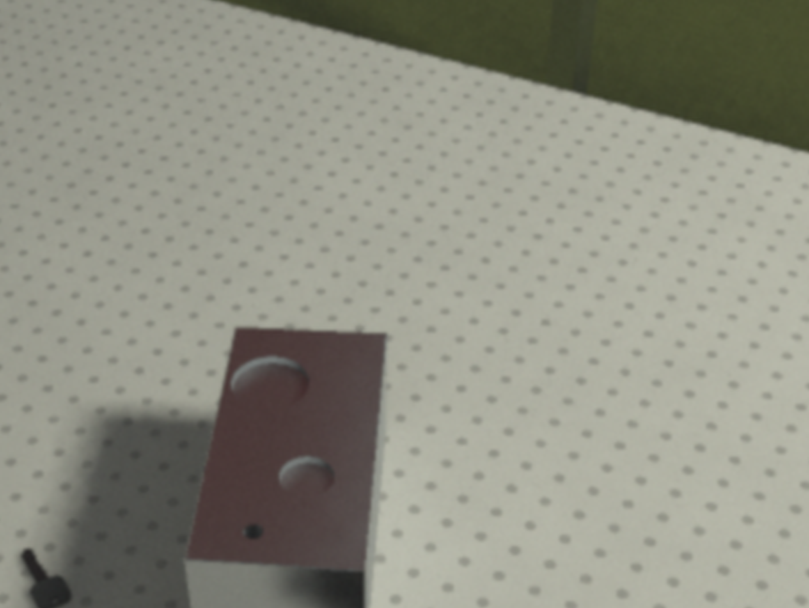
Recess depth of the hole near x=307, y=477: 0.4 centimeters
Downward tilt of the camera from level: 40 deg
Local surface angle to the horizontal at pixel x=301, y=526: 0 deg
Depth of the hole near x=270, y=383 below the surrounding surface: 0.4 centimeters
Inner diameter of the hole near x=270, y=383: 4.4 centimeters
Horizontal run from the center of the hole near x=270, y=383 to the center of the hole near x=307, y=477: 7.5 centimeters
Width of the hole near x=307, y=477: 2.9 centimeters
